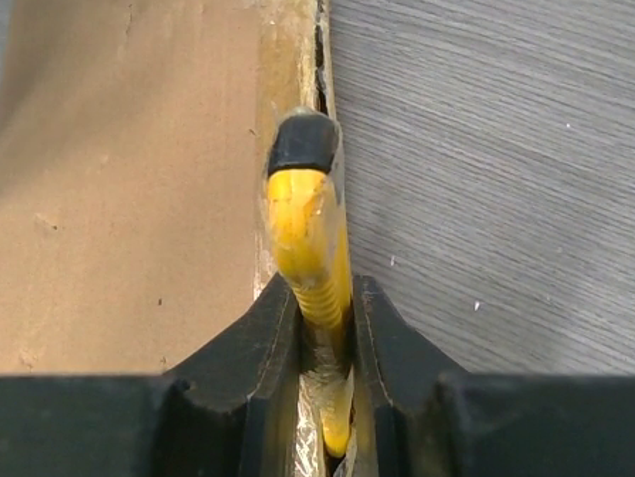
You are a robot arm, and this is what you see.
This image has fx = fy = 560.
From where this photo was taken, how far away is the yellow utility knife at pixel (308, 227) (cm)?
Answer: 8.1 cm
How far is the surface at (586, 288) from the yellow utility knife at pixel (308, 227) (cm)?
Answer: 15.0 cm
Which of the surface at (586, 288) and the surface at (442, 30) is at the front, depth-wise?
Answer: The surface at (586, 288)
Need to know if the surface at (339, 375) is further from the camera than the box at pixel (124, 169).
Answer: No
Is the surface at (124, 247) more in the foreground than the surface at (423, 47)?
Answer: Yes
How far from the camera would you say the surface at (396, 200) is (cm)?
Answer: 21.4 cm
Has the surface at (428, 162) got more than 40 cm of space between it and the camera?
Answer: No
